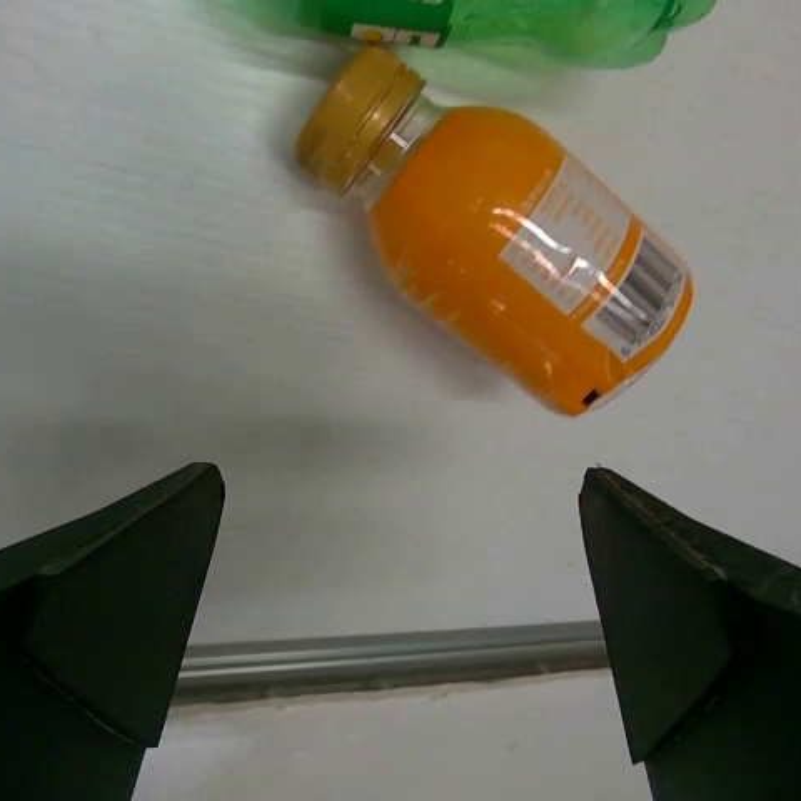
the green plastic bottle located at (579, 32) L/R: right
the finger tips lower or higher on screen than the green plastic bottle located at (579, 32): lower
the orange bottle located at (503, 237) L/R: right
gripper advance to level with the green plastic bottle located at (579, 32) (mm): 101
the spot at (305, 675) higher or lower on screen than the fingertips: lower
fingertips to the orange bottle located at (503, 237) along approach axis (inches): 2.3
